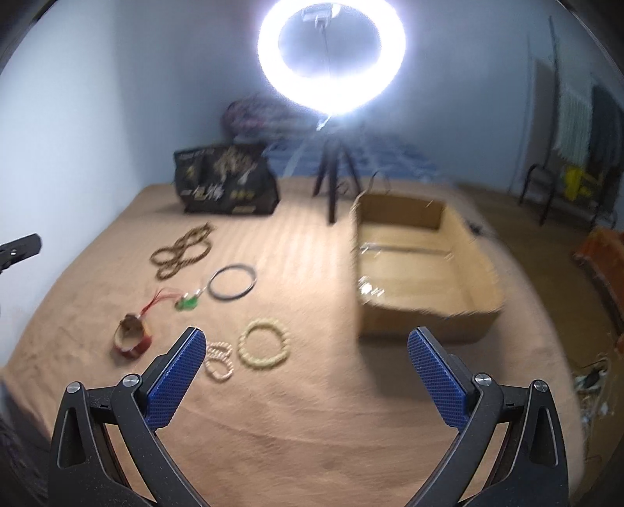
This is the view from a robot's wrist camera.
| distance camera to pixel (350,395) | 20.1 centimeters. |
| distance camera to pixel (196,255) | 37.8 centimeters. |
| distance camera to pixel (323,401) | 19.7 centimeters. |
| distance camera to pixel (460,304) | 26.5 centimeters. |
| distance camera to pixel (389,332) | 22.6 centimeters. |
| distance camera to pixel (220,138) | 108.7 centimeters. |
